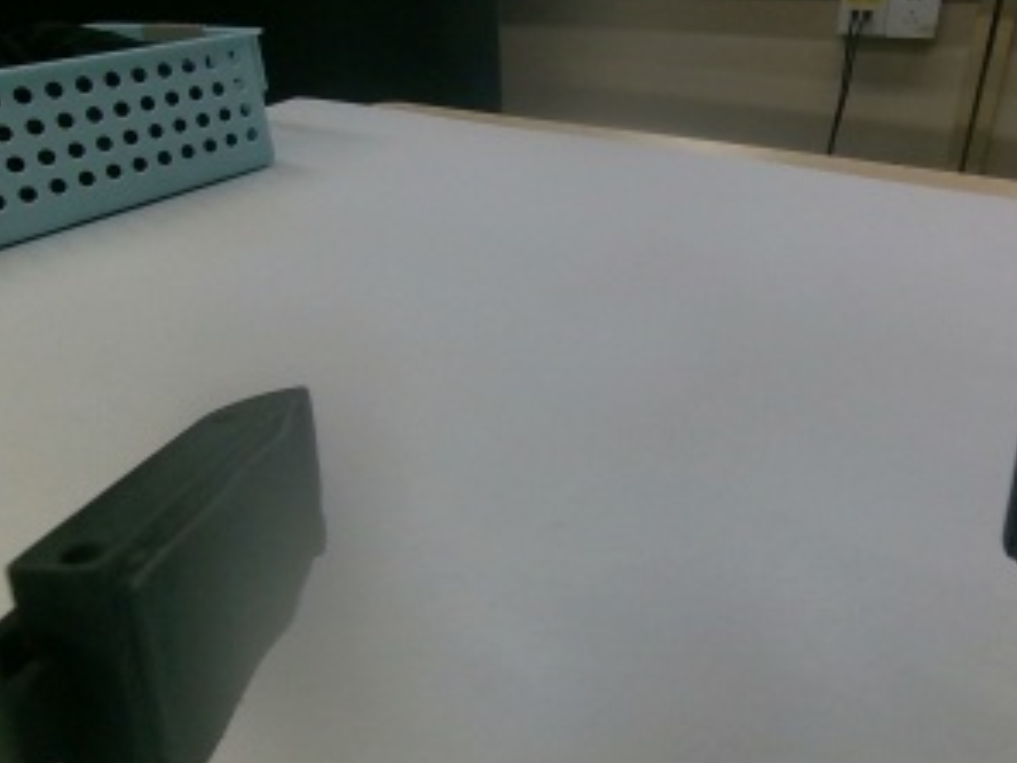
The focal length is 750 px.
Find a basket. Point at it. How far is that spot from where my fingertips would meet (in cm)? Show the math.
Where the fingertips would meet: pixel (655, 410), depth ≈ 11.2 cm
Basket: pixel (60, 139), depth ≈ 38.8 cm
Ahead = object depth - fingertip depth = 38.8 - 11.2 = 27.6 cm
Right of the fingertips ≈ -29.0 cm
Down from the fingertips ≈ -12.6 cm
Straight-line distance = √(ahead² + right² + down²) = √(27.6² + (-29.0)² + (-12.6)²) = 42.0 cm
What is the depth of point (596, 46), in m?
1.584
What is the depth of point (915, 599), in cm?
17.6
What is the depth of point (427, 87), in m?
1.269
